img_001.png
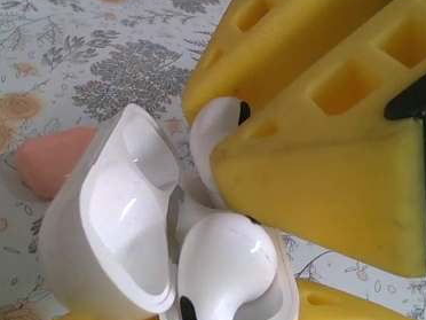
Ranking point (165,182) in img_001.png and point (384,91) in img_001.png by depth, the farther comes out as point (165,182) in img_001.png.
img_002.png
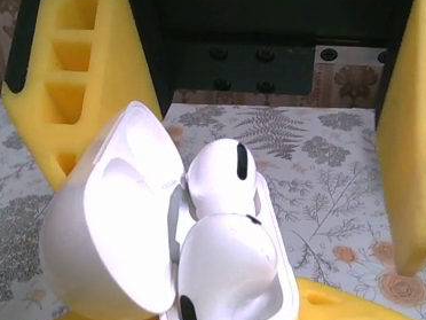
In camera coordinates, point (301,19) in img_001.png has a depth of 9.7 cm.
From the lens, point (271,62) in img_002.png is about 15.1 cm away.
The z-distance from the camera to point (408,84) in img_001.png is 6.1 cm.
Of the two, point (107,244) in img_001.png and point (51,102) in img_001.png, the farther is point (51,102) in img_001.png.
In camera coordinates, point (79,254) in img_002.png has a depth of 5.6 cm.
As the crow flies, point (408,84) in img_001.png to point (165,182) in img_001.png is 5.2 cm.
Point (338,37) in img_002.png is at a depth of 14.2 cm.
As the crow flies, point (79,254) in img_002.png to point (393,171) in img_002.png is 8.0 cm.
